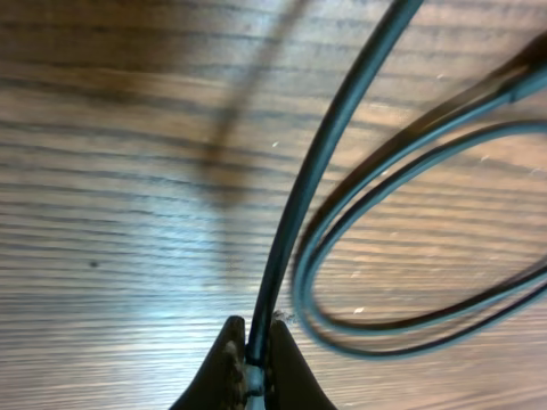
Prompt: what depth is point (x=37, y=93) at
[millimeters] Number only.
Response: 82

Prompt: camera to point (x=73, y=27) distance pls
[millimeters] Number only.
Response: 76

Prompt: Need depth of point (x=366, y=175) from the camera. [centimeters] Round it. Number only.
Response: 12

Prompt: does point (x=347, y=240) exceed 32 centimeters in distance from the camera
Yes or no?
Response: no

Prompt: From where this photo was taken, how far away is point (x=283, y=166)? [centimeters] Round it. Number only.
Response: 11

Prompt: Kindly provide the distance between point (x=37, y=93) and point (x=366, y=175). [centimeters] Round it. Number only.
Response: 9

